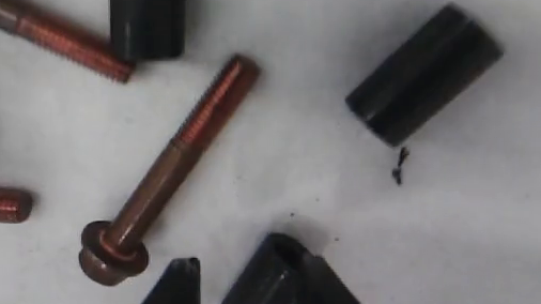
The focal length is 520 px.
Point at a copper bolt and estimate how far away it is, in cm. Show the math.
Position in the image: (113, 256)
Edge pixels: (90, 277), (242, 100)
Span in pixels = √((242 - 90)² + (277 - 100)²) = 233 px
Real span ≈ 6.5 cm
Depth = focal length × real span / span in pixels = 520 × 6.5 / 233 = 14.5 cm
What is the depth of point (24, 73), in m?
0.138
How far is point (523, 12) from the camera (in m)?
0.126
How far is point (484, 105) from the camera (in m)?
0.136
